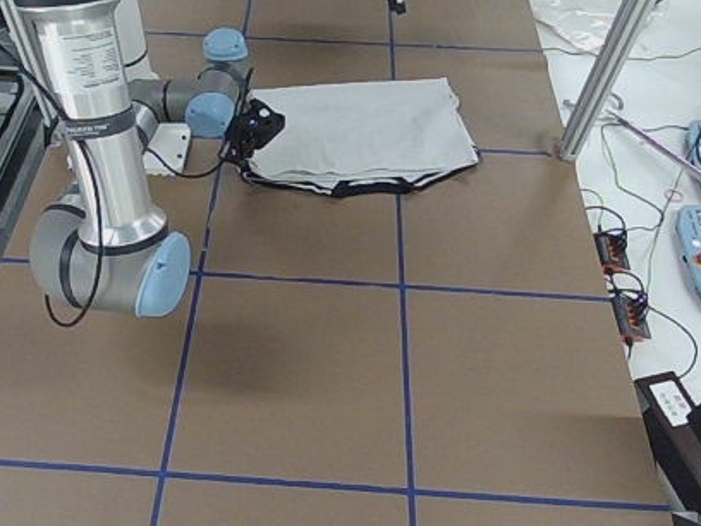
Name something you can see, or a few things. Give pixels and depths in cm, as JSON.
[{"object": "clear plastic sheet", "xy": [585, 11], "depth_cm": 197.2}, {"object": "green handled reacher grabber", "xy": [688, 167], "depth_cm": 153.8}, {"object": "orange electronics board", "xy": [612, 253], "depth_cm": 138.1}]
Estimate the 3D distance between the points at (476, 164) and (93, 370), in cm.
92.7
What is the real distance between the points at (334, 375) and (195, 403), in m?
0.248
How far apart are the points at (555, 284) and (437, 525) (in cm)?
54.7
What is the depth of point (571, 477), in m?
1.022
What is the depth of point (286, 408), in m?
1.087
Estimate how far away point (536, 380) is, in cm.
112.0
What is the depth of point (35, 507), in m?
0.991
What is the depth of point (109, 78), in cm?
70.6
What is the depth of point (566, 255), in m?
1.284
